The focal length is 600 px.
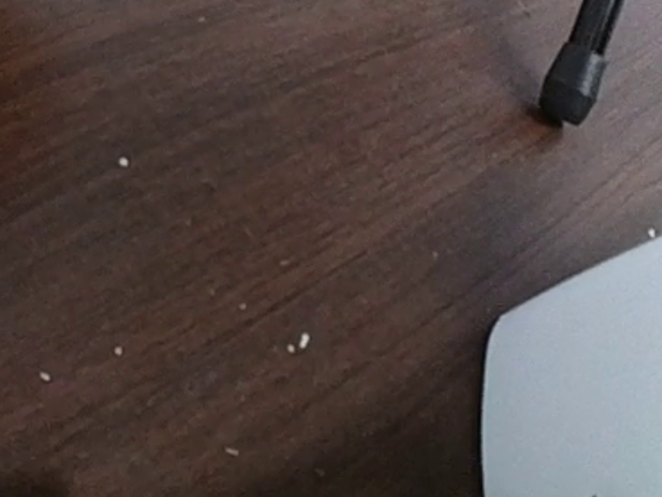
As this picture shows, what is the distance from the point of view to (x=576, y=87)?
176 mm

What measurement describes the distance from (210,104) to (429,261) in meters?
0.068

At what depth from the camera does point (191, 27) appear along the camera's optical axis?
15.8 centimetres

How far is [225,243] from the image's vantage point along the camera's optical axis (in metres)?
0.133

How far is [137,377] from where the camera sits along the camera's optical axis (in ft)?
0.374

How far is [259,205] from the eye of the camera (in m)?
0.141

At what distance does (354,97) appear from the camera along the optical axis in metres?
0.166

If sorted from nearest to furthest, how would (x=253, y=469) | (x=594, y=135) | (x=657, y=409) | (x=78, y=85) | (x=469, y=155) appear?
(x=657, y=409), (x=253, y=469), (x=78, y=85), (x=469, y=155), (x=594, y=135)

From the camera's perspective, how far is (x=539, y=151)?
18.3 cm

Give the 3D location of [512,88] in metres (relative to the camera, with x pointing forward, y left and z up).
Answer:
(0.192, -0.061, 0.054)

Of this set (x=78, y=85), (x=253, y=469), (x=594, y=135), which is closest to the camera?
(x=253, y=469)

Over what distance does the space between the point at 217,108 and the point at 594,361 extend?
4.20 inches

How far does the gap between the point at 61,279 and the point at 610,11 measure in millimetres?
175

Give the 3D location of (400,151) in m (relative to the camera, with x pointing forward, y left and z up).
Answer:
(0.163, -0.019, 0.026)

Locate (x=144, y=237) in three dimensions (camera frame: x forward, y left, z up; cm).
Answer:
(12.8, 4.1, 0.2)

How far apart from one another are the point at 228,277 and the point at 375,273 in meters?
0.035

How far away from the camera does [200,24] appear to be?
0.160 m

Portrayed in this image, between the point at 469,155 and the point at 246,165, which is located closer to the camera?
the point at 246,165

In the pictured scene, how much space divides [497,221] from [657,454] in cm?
8.8

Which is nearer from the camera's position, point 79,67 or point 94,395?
point 94,395

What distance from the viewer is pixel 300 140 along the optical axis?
0.153 m

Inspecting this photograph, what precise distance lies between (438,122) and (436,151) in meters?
0.011

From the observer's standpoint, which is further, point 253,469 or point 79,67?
point 79,67
